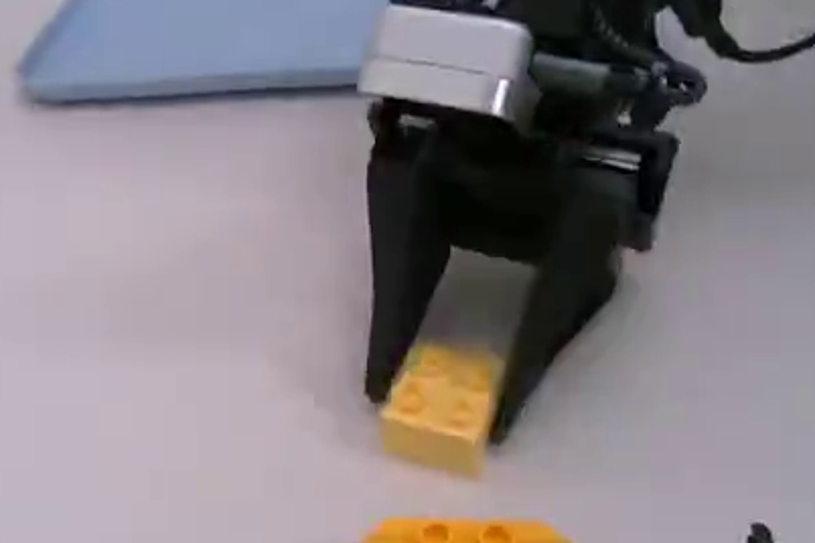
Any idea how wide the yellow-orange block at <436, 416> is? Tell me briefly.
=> Something like 0.032 m.
